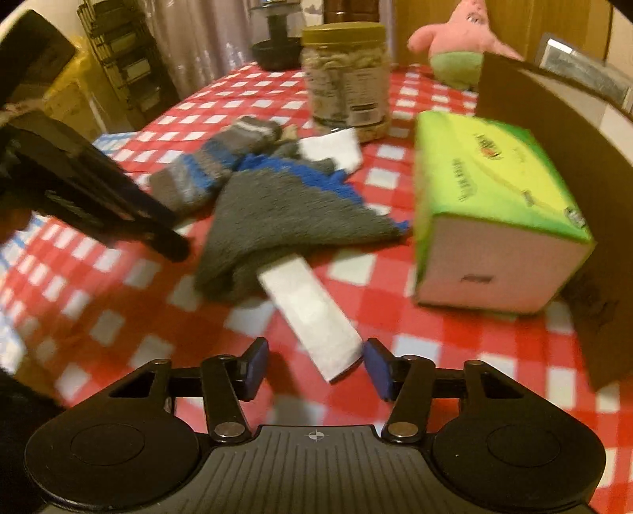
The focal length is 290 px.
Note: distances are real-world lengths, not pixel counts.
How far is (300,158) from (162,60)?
7.391 ft

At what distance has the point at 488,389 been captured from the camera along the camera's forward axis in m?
0.071

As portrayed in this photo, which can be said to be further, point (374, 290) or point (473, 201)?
point (374, 290)

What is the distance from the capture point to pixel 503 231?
118 millimetres

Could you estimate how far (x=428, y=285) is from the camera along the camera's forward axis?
163 millimetres

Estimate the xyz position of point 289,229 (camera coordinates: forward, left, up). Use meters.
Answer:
(0.191, 0.017, 0.029)

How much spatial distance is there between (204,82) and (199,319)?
209.8 cm

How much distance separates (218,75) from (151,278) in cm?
195.1

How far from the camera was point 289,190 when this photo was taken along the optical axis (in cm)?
21.1

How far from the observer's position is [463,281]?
15.3 cm

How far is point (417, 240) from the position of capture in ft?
0.588

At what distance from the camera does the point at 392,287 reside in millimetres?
193

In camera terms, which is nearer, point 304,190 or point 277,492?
point 277,492

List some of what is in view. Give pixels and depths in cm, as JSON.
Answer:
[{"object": "pink plush toy", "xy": [459, 43], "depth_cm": 34.7}, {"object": "white paper strip", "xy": [310, 318], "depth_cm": 16.4}, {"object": "grey sock", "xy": [277, 213], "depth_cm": 19.8}]

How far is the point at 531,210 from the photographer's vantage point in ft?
0.368

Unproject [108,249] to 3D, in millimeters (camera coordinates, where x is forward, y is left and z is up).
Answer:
(241, 205, 24)

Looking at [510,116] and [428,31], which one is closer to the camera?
[510,116]

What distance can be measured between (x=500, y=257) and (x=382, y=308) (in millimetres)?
81
